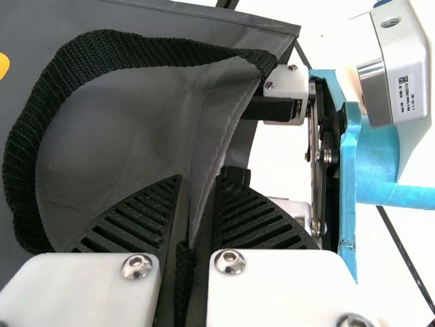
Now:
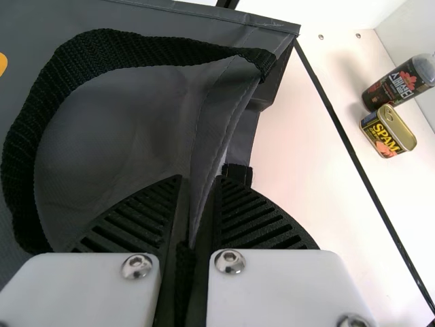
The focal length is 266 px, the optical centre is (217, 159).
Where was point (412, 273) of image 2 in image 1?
[412, 273]
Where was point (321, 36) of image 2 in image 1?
[322, 36]
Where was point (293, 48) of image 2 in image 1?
[294, 49]
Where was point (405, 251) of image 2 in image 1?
[405, 251]
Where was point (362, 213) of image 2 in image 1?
[362, 214]
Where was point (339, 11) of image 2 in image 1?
[340, 12]
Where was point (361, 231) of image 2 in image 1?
[362, 231]
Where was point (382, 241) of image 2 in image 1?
[382, 241]
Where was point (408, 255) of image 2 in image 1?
[408, 255]
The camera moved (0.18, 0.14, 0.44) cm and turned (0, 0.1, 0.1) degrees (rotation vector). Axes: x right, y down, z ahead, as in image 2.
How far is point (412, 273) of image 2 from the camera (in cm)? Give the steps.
Same point in image 1: (412, 273)
Lens distortion: small
Without the rotation = (412, 273) rotated by (0, -0.1, -0.1) degrees = (411, 273)
Disparity in x = 411 - 412 = -1 px, too small to triangulate
Estimated depth ≈ 45.4 cm
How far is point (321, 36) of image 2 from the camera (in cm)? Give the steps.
Same point in image 1: (322, 36)
Lens distortion: small
Without the rotation = (322, 36) rotated by (0, -0.1, -0.1) degrees = (321, 36)
Disparity in x = 321 - 321 = 0 px, too small to triangulate
Estimated depth ≈ 58.5 cm
